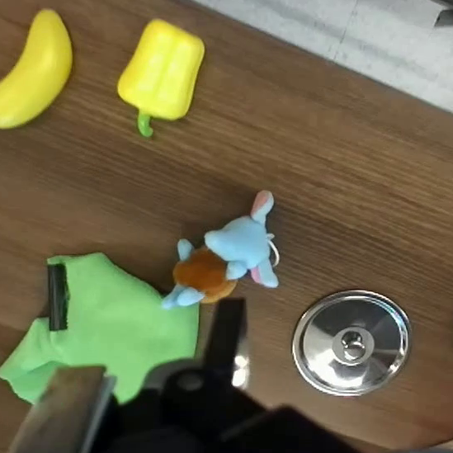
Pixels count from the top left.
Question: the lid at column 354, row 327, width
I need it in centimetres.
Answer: 9.5 centimetres

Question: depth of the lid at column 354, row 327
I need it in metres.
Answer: 0.492 metres

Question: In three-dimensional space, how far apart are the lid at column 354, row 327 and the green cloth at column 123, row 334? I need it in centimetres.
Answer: 18.0 centimetres

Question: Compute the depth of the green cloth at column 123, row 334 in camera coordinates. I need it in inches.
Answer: 17.9 inches

